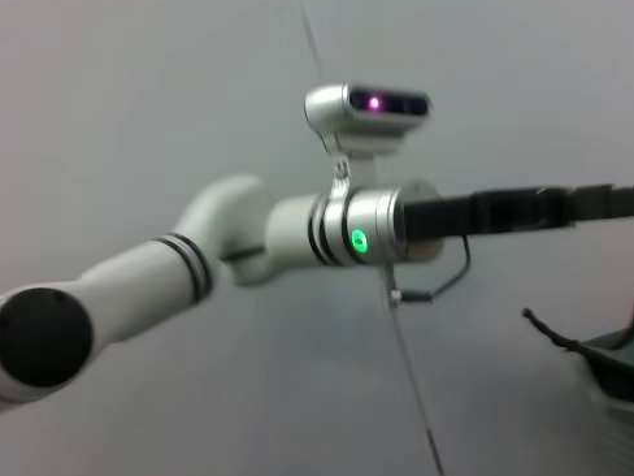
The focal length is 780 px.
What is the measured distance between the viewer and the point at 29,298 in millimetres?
448

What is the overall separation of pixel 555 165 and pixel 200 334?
1.265ft

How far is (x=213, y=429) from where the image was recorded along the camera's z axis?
28.64 inches

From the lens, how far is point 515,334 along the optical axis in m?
0.761

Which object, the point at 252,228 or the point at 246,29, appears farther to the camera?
the point at 246,29

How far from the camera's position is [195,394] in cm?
73.1

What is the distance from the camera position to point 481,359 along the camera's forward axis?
2.479 ft

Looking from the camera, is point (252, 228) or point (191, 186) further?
point (191, 186)

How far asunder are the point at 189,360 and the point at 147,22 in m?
0.323

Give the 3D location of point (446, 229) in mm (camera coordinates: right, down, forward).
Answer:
(80, -5, 484)

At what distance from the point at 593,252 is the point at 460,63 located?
0.232 meters

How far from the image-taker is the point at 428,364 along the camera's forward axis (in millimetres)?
751

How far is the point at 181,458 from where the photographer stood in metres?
0.722

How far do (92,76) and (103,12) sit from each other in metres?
0.063

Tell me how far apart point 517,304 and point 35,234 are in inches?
18.00

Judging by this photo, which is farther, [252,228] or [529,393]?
[529,393]

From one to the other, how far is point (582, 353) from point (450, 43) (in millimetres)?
341

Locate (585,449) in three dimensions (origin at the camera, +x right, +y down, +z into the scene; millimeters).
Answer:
(257, 202, 753)

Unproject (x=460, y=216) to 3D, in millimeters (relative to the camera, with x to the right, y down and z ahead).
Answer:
(88, -13, 477)

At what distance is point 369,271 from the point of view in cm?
75.7

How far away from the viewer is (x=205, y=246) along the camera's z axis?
54.8 cm
